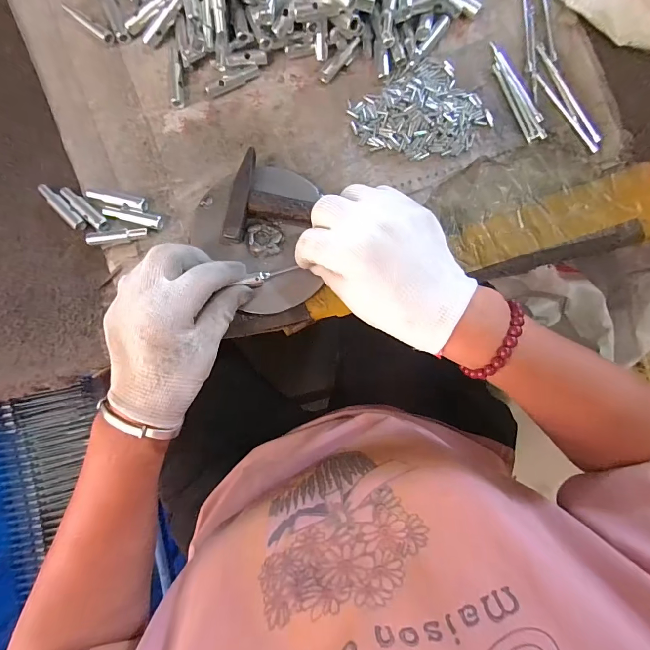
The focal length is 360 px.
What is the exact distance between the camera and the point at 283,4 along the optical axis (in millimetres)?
299

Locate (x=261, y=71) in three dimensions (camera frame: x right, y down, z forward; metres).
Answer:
(-0.058, -0.230, 0.329)

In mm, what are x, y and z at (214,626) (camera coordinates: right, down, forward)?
(-67, 181, 219)

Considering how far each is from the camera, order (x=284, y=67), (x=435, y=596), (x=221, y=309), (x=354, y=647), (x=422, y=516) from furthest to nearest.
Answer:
(x=284, y=67) > (x=221, y=309) > (x=422, y=516) > (x=435, y=596) > (x=354, y=647)

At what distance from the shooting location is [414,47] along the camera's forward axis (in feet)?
1.067

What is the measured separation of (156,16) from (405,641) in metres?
0.488

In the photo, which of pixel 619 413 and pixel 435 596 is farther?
pixel 619 413

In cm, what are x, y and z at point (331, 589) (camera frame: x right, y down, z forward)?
(0.4, 15.3, 21.0)

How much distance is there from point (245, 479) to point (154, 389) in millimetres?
187

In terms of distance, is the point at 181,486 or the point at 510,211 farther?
the point at 181,486

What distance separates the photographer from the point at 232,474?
16.21 inches

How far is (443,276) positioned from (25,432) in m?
0.685

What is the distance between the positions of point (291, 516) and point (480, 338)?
18.5 centimetres

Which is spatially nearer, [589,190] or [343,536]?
[343,536]

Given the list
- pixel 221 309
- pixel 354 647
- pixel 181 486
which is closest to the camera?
pixel 354 647

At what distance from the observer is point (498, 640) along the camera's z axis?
0.174 metres

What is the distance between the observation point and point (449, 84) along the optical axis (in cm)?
33.8

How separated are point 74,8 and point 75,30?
0.86 inches

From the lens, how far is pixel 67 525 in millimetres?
275

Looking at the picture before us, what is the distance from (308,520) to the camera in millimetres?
260

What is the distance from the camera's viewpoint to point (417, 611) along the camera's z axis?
19.5cm

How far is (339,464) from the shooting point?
0.302m
